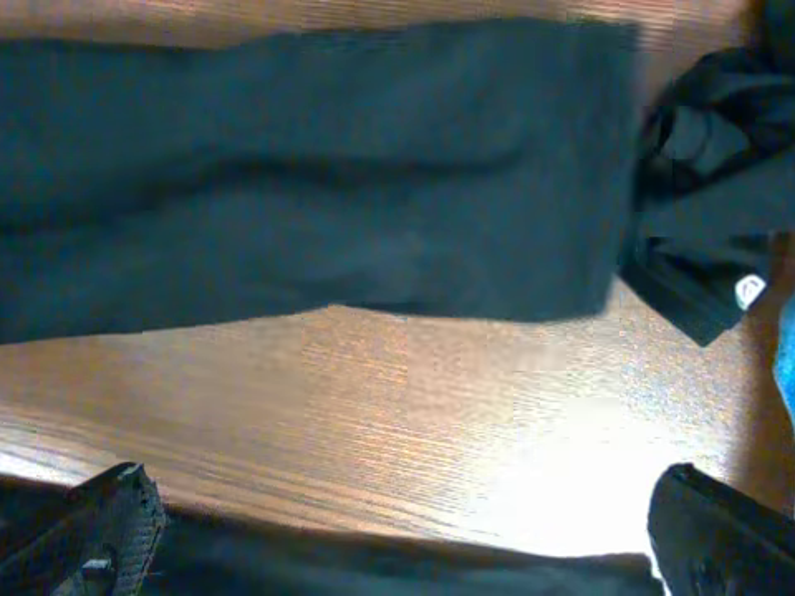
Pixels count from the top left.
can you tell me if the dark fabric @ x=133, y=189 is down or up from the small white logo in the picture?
up
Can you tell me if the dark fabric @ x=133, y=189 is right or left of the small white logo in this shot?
left
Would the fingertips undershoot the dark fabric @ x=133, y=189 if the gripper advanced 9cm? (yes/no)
yes
